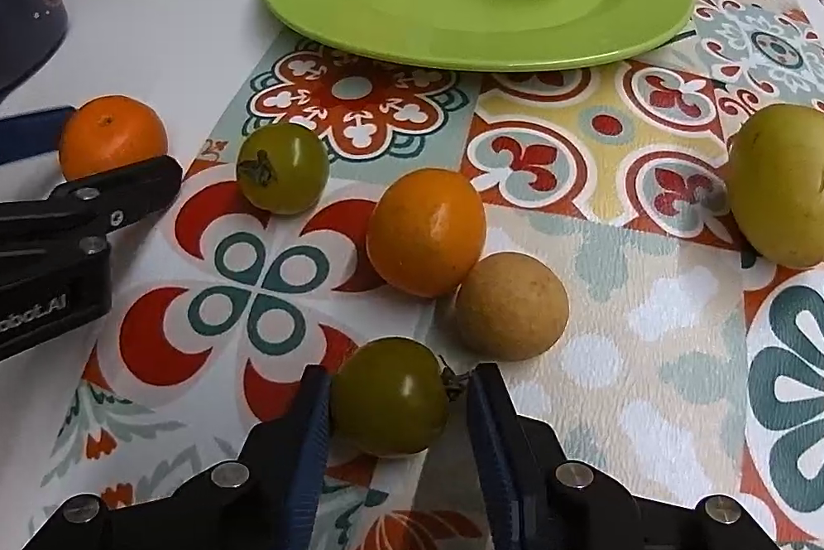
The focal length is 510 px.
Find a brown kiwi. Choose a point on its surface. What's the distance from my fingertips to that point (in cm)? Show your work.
Where the fingertips would meet: pixel (405, 382), depth ≈ 12.9 cm
Brown kiwi: pixel (512, 306), depth ≈ 11.5 cm
Ahead = object depth - fingertip depth = 11.5 - 12.9 = -1.4 cm
Right of the fingertips ≈ 2.5 cm
Down from the fingertips ≈ -2.2 cm
Distance = √(ahead² + right² + down²) = √((-1.4)² + 2.5² + (-2.2)²) = 3.6 cm
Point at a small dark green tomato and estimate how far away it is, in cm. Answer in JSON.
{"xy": [388, 397], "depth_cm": 10.5}
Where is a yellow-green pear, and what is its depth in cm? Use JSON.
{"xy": [793, 184], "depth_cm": 11.0}
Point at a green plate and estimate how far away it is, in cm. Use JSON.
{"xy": [625, 20], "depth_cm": 18.5}
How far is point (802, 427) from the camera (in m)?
0.107
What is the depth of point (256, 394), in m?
0.132
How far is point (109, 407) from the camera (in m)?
0.131
